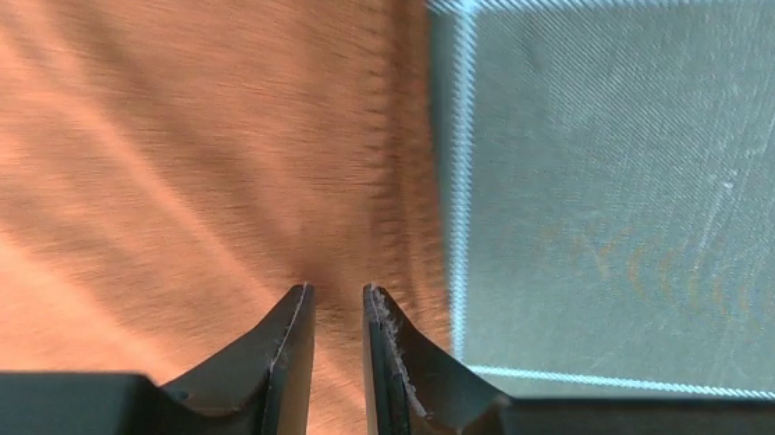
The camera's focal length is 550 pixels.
In the direction the gripper is pointing, how far off is the brown towel at (163,103)? 33 millimeters.
In which direction and by how much should the end effector translate sideways to align with the brown towel at (163,103)? 44 millimeters to the left.
